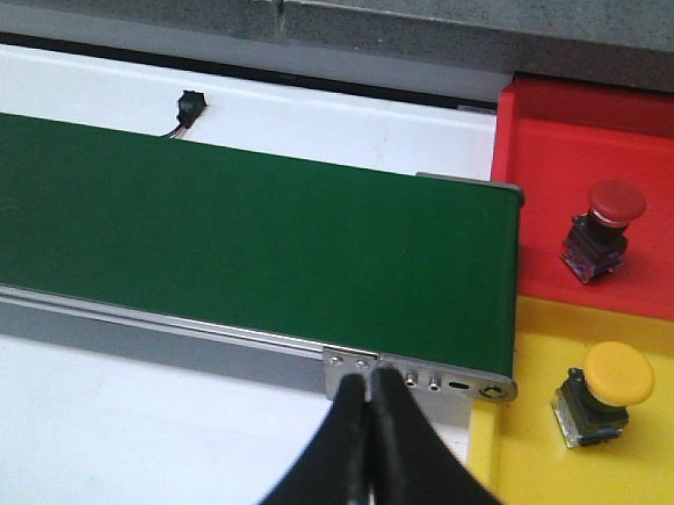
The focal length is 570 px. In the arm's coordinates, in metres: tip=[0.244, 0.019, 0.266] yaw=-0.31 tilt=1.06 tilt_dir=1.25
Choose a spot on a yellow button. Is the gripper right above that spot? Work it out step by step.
Yellow button: pixel (620, 377)
Going straight down, the gripper lands: below the image
Error right in the image ≈ 0.134 m
Error up in the image ≈ 0.104 m
Image right, in the arm's axes = (cos(yaw), sin(yaw)) = (cos(-0.31), sin(-0.31)) = (0.952, -0.305)
Image up, in the arm's axes = (-sin(yaw), cos(yaw)) = (0.305, 0.952)
Move = error right × image right + error up × image up = 0.134 × (0.952, -0.305) + 0.104 × (0.305, 0.952) = (0.159, 0.058) m
Target = tip + move = (0.244, 0.019) + (0.159, 0.058) = (0.403, 0.077) m
Length of the move = √(0.159² + 0.058²) = 0.169 m
Lined up (within 0.02 m)? 0.169 ≥ 0.02, so no
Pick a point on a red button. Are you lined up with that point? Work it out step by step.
Red button: pixel (617, 199)
Going straight down, the gripper lands: below the image
Error right in the image ≈ 0.167 m
Error up in the image ≈ 0.234 m
Image right, in the arm's axes = (cos(yaw), sin(yaw)) = (cos(-0.31), sin(-0.31)) = (0.952, -0.305)
Image up, in the arm's axes = (-sin(yaw), cos(yaw)) = (0.305, 0.952)
Move = error right × image right + error up × image up = 0.167 × (0.952, -0.305) + 0.234 × (0.305, 0.952) = (0.230, 0.172) m
Target = tip + move = (0.244, 0.019) + (0.230, 0.172) = (0.474, 0.191) m
Length of the move = √(0.230² + 0.172²) = 0.287 m
Lined up (within 0.02 m)? 0.287 ≥ 0.02, so no
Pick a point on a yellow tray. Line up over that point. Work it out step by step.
Yellow tray: pixel (656, 489)
Going straight down, the gripper lands: below the image
Error right in the image ≈ 0.171 m
Error up in the image ≈ 0.069 m
Image right, in the arm's axes = (cos(yaw), sin(yaw)) = (cos(-0.31), sin(-0.31)) = (0.952, -0.305)
Image up, in the arm's axes = (-sin(yaw), cos(yaw)) = (0.305, 0.952)
Move = error right × image right + error up × image up = 0.171 × (0.952, -0.305) + 0.069 × (0.305, 0.952) = (0.184, 0.014) m
Target = tip + move = (0.244, 0.019) + (0.184, 0.014) = (0.428, 0.033) m
Length of the move = √(0.184² + 0.014²) = 0.185 m
Lined up already (within 0.02 m)? 0.185 ≥ 0.02, so no
